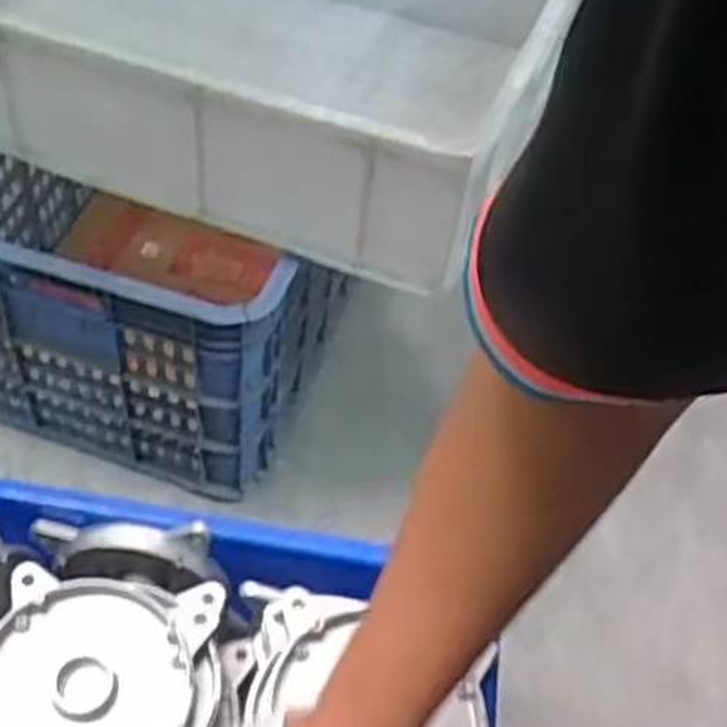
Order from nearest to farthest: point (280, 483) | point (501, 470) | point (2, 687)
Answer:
1. point (501, 470)
2. point (2, 687)
3. point (280, 483)

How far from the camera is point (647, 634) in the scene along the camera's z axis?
116.3 centimetres

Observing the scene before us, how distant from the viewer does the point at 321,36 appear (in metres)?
1.254

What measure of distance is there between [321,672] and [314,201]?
1.416 ft

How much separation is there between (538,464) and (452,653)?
0.306 ft

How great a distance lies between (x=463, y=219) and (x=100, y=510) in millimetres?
382

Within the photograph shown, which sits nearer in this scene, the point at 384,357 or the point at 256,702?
the point at 256,702

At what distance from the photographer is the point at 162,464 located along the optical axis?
115.4 centimetres

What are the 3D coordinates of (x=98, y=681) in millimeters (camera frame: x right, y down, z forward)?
(-177, 213, 671)

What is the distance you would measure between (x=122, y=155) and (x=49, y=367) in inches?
10.31

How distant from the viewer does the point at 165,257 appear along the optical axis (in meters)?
1.441

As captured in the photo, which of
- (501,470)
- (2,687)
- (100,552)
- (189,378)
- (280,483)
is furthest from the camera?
(280,483)

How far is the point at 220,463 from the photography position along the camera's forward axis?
112.3cm

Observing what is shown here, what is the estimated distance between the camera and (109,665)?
0.681m

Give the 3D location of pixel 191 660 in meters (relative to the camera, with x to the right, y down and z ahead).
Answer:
(-0.118, 0.202, 0.687)

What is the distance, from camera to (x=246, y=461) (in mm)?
1137

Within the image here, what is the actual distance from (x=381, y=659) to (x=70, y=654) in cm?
30.9

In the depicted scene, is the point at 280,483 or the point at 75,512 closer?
the point at 75,512

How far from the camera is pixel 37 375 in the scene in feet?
3.614

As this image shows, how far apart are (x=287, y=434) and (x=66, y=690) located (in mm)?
578

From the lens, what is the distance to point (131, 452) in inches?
45.74

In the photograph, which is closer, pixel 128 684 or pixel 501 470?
pixel 501 470

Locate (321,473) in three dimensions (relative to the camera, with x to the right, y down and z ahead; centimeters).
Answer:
(-5.0, 13.0, 119.7)
